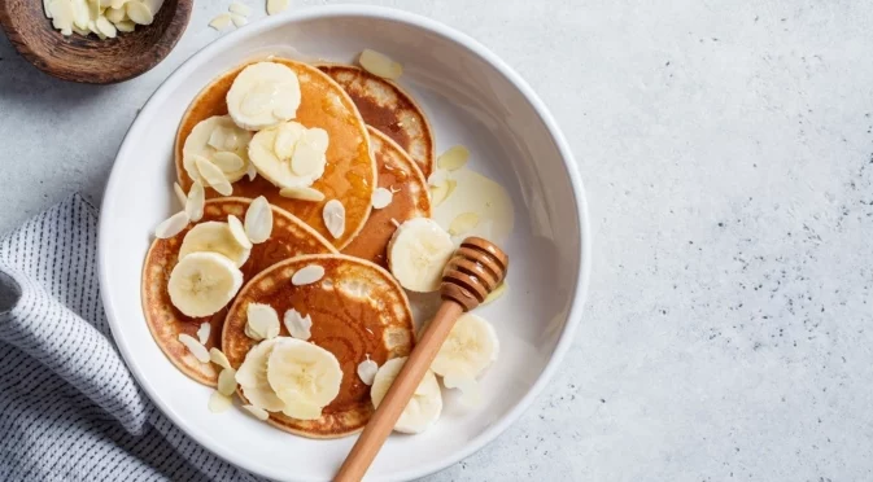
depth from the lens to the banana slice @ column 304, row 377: 59 cm.
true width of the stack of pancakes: 11 cm.
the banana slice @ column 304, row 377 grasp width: 3 cm.
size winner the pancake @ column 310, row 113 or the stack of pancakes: The stack of pancakes.
